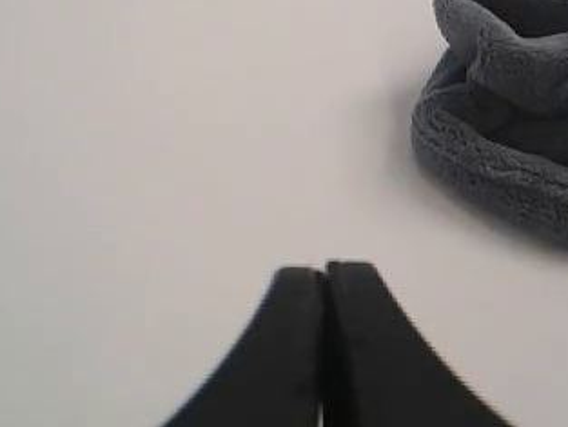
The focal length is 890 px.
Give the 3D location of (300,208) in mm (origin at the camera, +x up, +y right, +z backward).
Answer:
(3, 8, -418)

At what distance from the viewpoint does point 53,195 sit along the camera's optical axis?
44.2 cm

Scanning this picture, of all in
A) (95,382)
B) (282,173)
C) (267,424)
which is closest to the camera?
(267,424)

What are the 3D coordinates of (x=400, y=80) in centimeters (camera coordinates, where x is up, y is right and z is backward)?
(7.4, 6.5, -49.5)

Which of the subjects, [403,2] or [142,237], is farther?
[403,2]

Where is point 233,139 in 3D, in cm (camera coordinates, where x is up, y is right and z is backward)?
(3.9, -2.7, -46.4)

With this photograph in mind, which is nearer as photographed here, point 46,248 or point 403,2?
point 46,248

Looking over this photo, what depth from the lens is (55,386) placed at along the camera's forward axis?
352 mm

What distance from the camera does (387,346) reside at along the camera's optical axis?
9.3 cm

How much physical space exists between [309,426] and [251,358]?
14 mm

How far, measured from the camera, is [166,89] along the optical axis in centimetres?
50.7

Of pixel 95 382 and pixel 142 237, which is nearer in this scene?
pixel 95 382

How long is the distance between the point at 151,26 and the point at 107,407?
29.7 cm

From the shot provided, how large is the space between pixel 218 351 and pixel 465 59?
19.0cm

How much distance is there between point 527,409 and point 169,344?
138 millimetres

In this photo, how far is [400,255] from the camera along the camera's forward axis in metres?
0.388

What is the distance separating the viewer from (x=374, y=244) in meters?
0.394

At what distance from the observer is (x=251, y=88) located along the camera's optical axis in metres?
0.501

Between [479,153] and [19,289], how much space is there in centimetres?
20.9

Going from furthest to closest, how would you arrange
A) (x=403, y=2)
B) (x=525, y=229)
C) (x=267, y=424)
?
(x=403, y=2) > (x=525, y=229) > (x=267, y=424)

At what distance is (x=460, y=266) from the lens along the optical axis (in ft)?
1.246

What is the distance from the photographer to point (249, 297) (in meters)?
0.378

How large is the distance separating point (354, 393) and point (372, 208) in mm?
330
